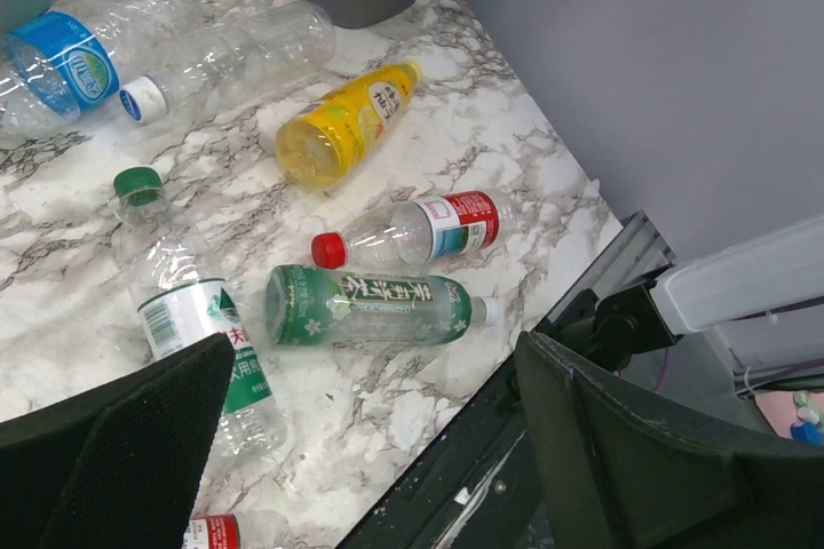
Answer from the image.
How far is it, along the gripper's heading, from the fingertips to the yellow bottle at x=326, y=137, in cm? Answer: 27.9
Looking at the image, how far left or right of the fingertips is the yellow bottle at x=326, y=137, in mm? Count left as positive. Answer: 49
